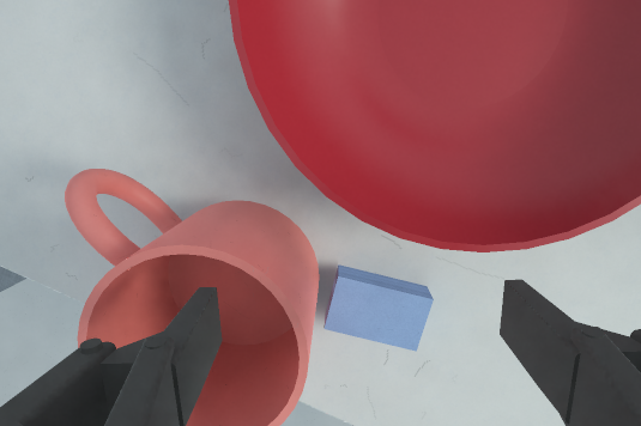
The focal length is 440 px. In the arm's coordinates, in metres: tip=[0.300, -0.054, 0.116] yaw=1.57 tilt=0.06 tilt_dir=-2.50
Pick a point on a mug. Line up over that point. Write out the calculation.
Mug: pixel (248, 311)
Spot straight below the gripper: (353, 244)
Error right in the image ≈ -0.053 m
Error up in the image ≈ -0.033 m
Image right, in the arm's axes = (cos(yaw), sin(yaw)) = (cos(1.57), sin(1.57)) = (0.001, 1.000)
Image up, in the arm's axes = (-sin(yaw), cos(yaw)) = (-1.000, 0.001)
Move = error right × image right + error up × image up = -0.053 × (0.001, 1.000) + (-0.033) × (-1.000, 0.001) = (0.033, -0.053) m
Goal = tip + move = (0.300, -0.054) + (0.033, -0.053) = (0.333, -0.107) m
Length of the move = √(0.033² + (-0.053)²) = 0.062 m
Lined up before moving (within 0.02 m)? 0.062 ≥ 0.02, so no
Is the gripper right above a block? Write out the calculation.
Block: pixel (378, 308)
Spot straight below the gripper: (353, 244)
Error right in the image ≈ 0.010 m
Error up in the image ≈ -0.026 m
Image right, in the arm's axes = (cos(yaw), sin(yaw)) = (cos(1.57), sin(1.57)) = (0.001, 1.000)
Image up, in the arm's axes = (-sin(yaw), cos(yaw)) = (-1.000, 0.001)
Move = error right × image right + error up × image up = 0.010 × (0.001, 1.000) + (-0.026) × (-1.000, 0.001) = (0.026, 0.010) m
Goal = tip + move = (0.300, -0.054) + (0.026, 0.010) = (0.326, -0.044) m
Length of the move = √(0.026² + 0.010²) = 0.028 m
Lined up (within 0.02 m)? 0.028 ≥ 0.02, so no
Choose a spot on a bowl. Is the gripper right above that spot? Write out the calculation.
Bowl: pixel (477, 75)
Spot straight below the gripper: (353, 244)
Error right in the image ≈ 0.054 m
Error up in the image ≈ 0.075 m
Image right, in the arm's axes = (cos(yaw), sin(yaw)) = (cos(1.57), sin(1.57)) = (0.001, 1.000)
Image up, in the arm's axes = (-sin(yaw), cos(yaw)) = (-1.000, 0.001)
Move = error right × image right + error up × image up = 0.054 × (0.001, 1.000) + 0.075 × (-1.000, 0.001) = (-0.075, 0.054) m
Goal = tip + move = (0.300, -0.054) + (-0.075, 0.054) = (0.225, 0.000) m
Length of the move = √((-0.075)² + 0.054²) = 0.092 m
Lined up (within 0.02 m)? 0.092 ≥ 0.02, so no
